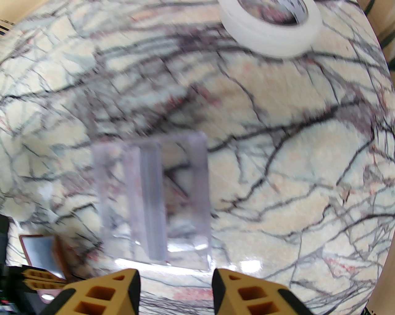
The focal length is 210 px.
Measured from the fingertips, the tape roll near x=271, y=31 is 19.7 cm away.
